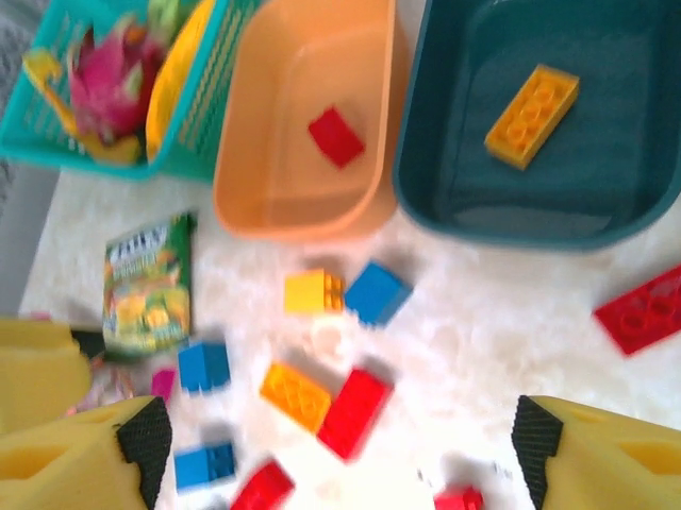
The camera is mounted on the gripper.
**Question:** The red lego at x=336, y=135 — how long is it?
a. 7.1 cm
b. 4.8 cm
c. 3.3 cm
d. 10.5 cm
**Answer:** b. 4.8 cm

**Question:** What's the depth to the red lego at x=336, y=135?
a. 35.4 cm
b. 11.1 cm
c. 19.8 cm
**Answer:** a. 35.4 cm

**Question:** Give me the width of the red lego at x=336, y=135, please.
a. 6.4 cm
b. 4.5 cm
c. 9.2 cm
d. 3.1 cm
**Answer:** d. 3.1 cm

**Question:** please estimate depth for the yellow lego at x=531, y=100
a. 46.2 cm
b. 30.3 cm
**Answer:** b. 30.3 cm

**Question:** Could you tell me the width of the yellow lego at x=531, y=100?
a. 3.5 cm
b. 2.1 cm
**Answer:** a. 3.5 cm

